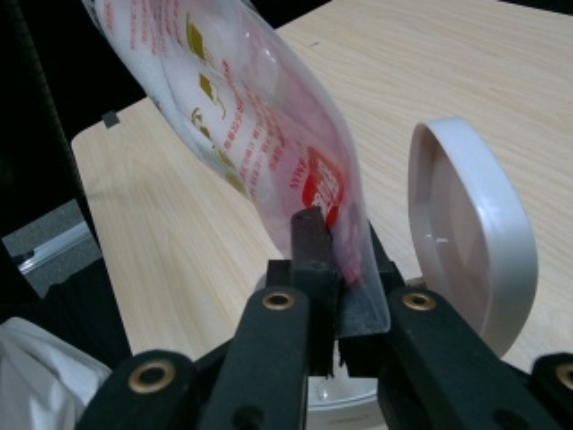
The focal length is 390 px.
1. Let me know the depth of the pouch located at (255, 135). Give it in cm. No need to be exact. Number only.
14
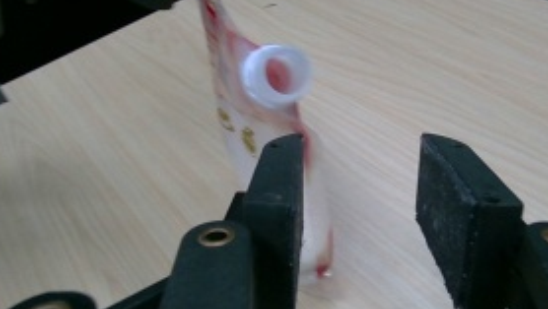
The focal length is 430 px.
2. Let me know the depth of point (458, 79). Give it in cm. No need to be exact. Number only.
40
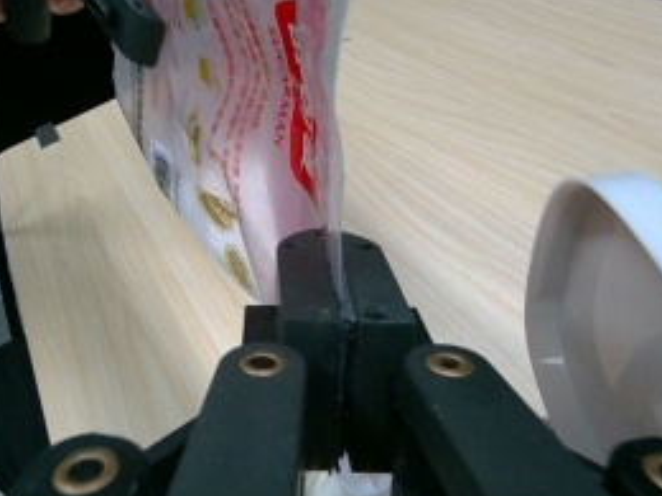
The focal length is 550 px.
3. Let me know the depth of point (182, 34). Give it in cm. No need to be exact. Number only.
17
